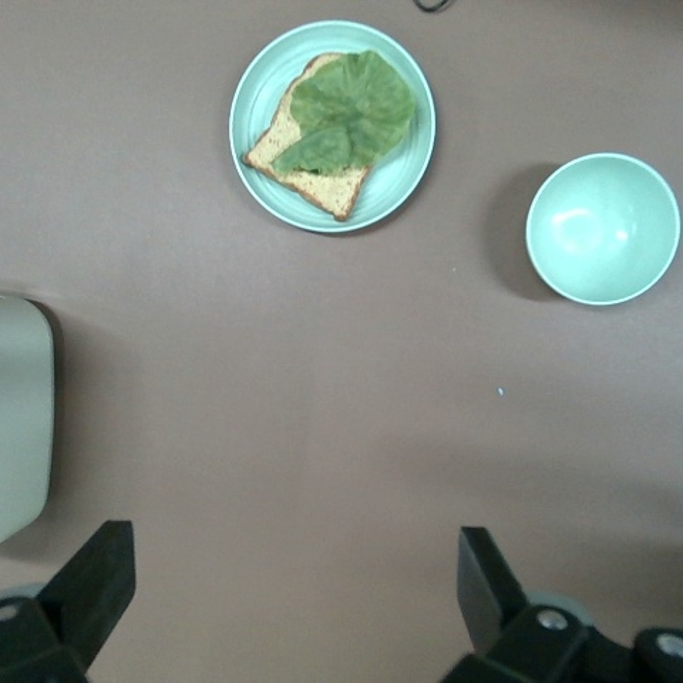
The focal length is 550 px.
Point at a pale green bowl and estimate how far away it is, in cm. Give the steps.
Position in the image: (604, 224)
Endpoints: (527, 229), (679, 229)
Apparent span = 679 - 527 = 152 px
Real span ≈ 13.3 cm
Depth = focal length × real span / apparent span = 550 × 13.3 / 152 = 48.1 cm
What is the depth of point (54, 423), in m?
0.60
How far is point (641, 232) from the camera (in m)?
0.52
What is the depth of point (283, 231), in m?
0.56
